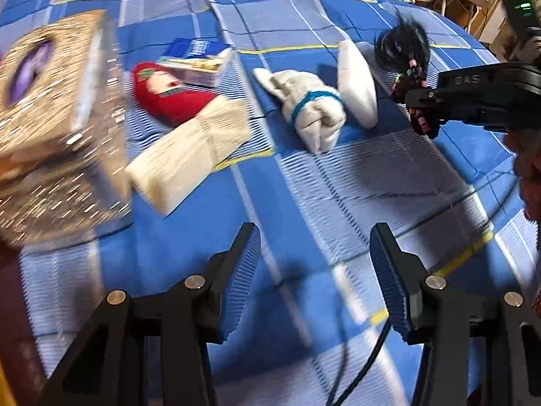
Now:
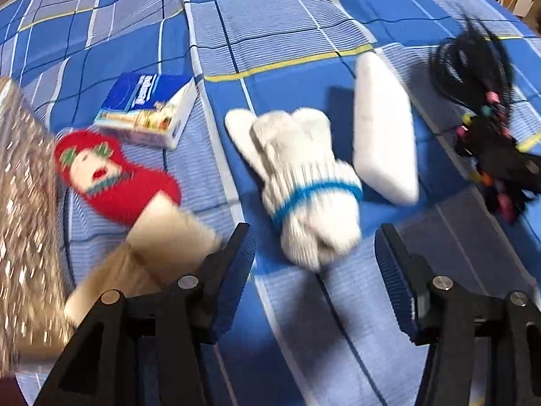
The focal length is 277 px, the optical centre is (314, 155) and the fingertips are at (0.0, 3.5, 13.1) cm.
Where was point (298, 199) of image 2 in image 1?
[310, 98]
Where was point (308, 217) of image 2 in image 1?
[316, 103]
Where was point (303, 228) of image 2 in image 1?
[312, 108]
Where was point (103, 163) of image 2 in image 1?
[174, 80]
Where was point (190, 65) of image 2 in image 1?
[224, 42]
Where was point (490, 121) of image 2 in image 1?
[412, 78]
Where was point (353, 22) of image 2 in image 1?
[335, 28]
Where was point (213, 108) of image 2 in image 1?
[244, 65]
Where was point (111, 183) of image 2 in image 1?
[179, 91]
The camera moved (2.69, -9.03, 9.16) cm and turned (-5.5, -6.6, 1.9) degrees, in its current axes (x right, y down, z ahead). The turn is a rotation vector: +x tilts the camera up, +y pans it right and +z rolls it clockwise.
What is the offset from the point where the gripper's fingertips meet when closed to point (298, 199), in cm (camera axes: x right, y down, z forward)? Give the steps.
Same point in image 1: (310, 98)
Lens distortion: small
Without the rotation = (310, 98) rotated by (5.5, 6.6, -1.9) degrees = (340, 69)
Disparity in y = 69 - 199 = -130 px
Pixels from centre = 69 - 155 = -86 px
Depth = (focal length · move down - pixels from centre · move ahead) / disparity = (277 · (-9.03) - (-86) · 9.16) / (-130) = (-2501.31 - (-787.76)) / (-130) = -1713.55 / (-130) = 13.2 cm
Right of the camera = (x - centre x) · depth / focal length = (298 - 314) · 13.2 / 277 = -0.8 cm
Down from the camera = (y - centre y) · depth / focal length = (199 - 155) · 13.2 / 277 = 2.1 cm
Offset = (right, down, depth) - fingertips = (-0.8, 2.1, 13.2) - (0.0, 3.5, 13.1) = (-0.8, -1.4, 0.1) cm
Is that point where the fingertips would close? maybe
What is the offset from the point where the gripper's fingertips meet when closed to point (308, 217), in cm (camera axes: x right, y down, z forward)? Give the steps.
Same point in image 1: (316, 103)
Lens distortion: small
Without the rotation = (316, 103) rotated by (5.5, 6.6, -1.9) degrees = (346, 74)
Disparity in y = 74 - 217 = -143 px
Pixels from centre = 74 - 155 = -81 px
Depth = (focal length · move down - pixels from centre · move ahead) / disparity = (277 · (-9.03) - (-81) · 9.16) / (-143) = (-2501.31 - (-741.96)) / (-143) = -1759.35 / (-143) = 12.3 cm
Right of the camera = (x - centre x) · depth / focal length = (308 - 314) · 12.3 / 277 = -0.3 cm
Down from the camera = (y - centre y) · depth / focal length = (217 - 155) · 12.3 / 277 = 2.8 cm
Offset = (right, down, depth) - fingertips = (-0.3, 2.8, 12.3) - (0.0, 3.5, 13.1) = (-0.3, -0.7, -0.8) cm
Is that point where the fingertips would close? yes
